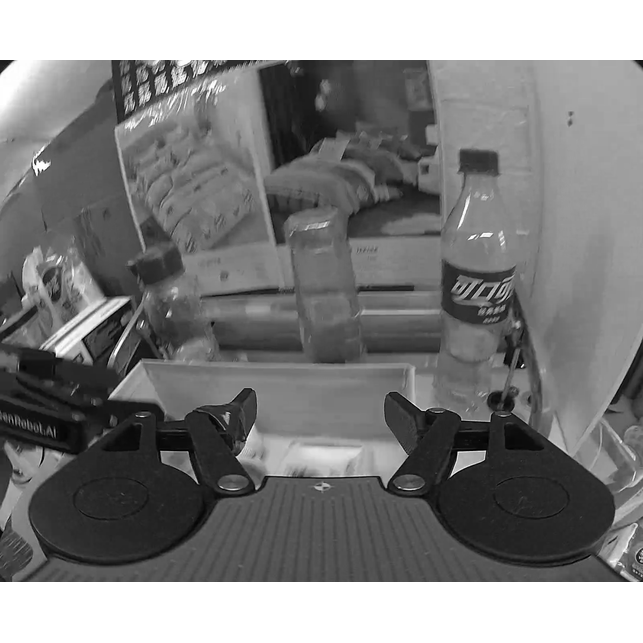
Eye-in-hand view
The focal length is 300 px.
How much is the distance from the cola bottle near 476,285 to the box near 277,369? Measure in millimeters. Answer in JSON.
{"estimate_mm": 165}
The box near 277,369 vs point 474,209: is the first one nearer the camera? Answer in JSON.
{"estimate": false}
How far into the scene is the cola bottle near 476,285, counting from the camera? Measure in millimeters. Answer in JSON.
{"estimate_mm": 186}
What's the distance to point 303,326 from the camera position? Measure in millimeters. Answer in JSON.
{"estimate_mm": 271}
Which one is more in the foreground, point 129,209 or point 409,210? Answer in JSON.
{"estimate": "point 409,210"}
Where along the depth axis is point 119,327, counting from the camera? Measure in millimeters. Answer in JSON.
{"estimate_mm": 343}
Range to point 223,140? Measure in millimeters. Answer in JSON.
{"estimate_mm": 279}
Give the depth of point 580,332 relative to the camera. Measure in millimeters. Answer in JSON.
{"estimate_mm": 197}
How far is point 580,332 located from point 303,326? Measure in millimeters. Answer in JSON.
{"estimate_mm": 262}
